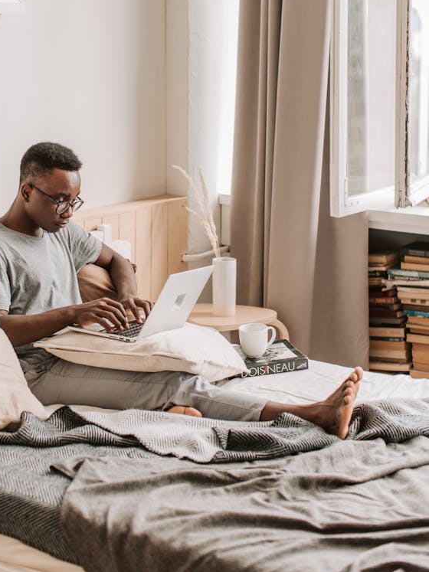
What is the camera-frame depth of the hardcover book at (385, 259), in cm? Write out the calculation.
Opposite edges: (368, 259), (398, 259)
Real size parallel to the image plane ≈ 10.8 cm
Size in pixels = 398 − 368 = 30 px
Focal length ≈ 950 px
Depth = focal length × real size / size in pixels = 950 × 10.8 / 30 = 342.0 cm
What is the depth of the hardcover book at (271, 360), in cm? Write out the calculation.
Opposite edges: (240, 377), (309, 366)
Real size parallel to the image plane ≈ 19.7 cm
Size in pixels = √((309 − 240)² + (377 − 366)²) = 70 px
Depth = focal length × real size / size in pixels = 950 × 19.7 / 70 = 267.4 cm
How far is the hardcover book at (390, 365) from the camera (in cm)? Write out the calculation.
Opposite edges: (368, 364), (410, 368)
Real size parallel to the image plane ≈ 15.0 cm
Size in pixels = √((410 − 368)² + (368 − 364)²) = 42 px
Depth = focal length × real size / size in pixels = 950 × 15.0 / 42 = 339.3 cm
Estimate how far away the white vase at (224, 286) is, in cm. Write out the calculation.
Opposite edges: (225, 256), (224, 317)
Real size parallel to the image plane ≈ 20.9 cm
Size in pixels = √((225 − 224)² + (317 − 256)²) = 61 px
Depth = focal length × real size / size in pixels = 950 × 20.9 / 61 = 325.5 cm
